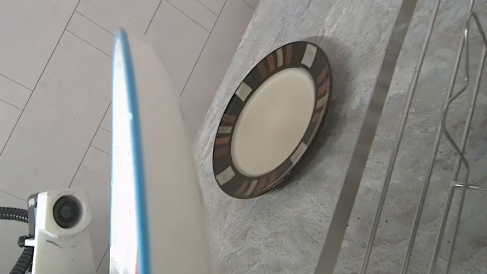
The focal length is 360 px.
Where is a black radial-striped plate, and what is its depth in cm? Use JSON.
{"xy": [276, 109], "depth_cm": 51.5}
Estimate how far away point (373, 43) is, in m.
0.431
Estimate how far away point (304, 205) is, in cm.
41.0
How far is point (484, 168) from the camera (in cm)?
27.9
